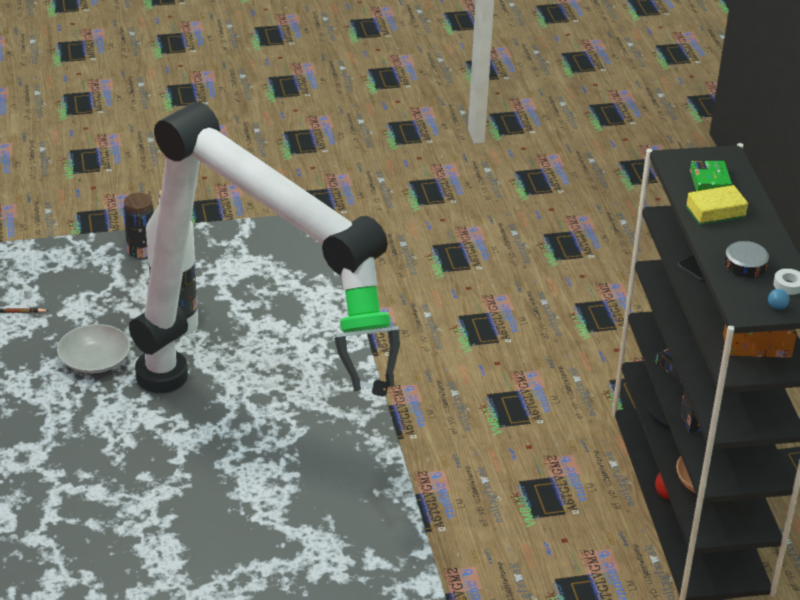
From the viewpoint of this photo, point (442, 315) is 4.7 m away.
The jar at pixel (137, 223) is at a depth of 3.7 m.
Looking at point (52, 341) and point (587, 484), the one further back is point (587, 484).
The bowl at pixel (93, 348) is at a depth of 3.5 m.
